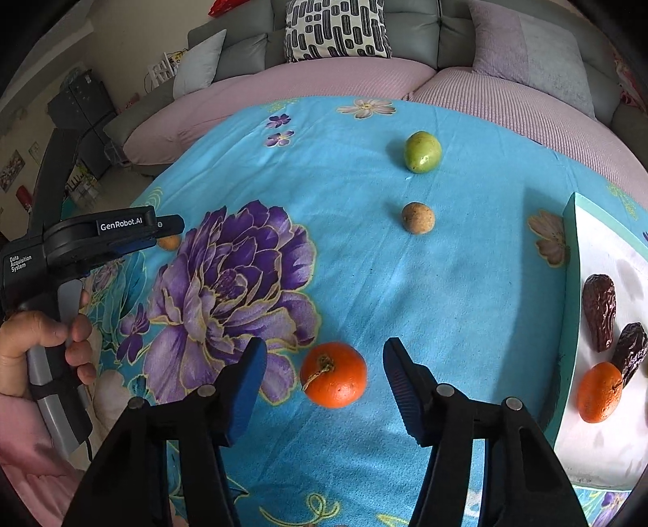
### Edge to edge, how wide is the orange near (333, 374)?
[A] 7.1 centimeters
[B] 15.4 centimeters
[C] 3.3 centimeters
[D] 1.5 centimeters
[C] 3.3 centimeters

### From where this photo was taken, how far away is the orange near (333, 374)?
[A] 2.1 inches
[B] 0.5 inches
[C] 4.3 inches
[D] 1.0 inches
[C] 4.3 inches

